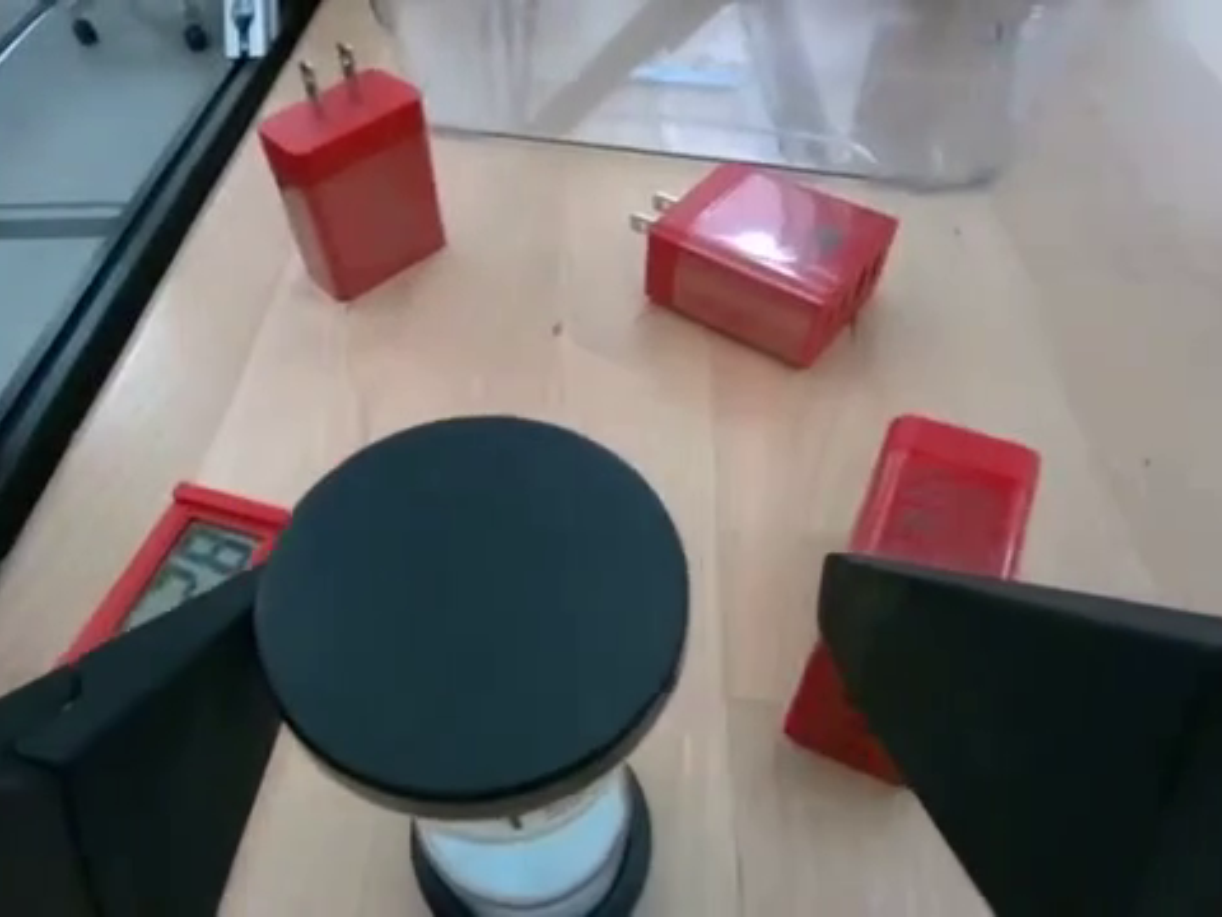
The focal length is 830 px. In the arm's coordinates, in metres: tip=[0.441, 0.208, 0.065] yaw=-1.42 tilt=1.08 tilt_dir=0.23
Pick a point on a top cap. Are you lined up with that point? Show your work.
Top cap: at (474, 607)
Where the gripper would land if lowered vertically: (573, 599)
Gap right in the image ~ -0.009 m
Gap up in the image ~ -0.015 m
Image right, in the arm's axes = (cos(yaw), sin(yaw)) = (cos(-1.42), sin(-1.42)) = (0.150, -0.989)
Image up, in the arm's axes = (-sin(yaw), cos(yaw)) = (0.989, 0.150)
Move = gap right * image right + gap up * image up = -0.009 * (0.150, -0.989) + (-0.015) * (0.989, 0.150) = (-0.016, 0.007) m
Goal = tip + move = (0.441, 0.208) + (-0.016, 0.007) = (0.425, 0.215) m
Distance to move = sqrt((-0.016)**2 + 0.007**2) = 0.017 m
Lined up (within 0.02 m)? 0.017 < 0.02, so yes
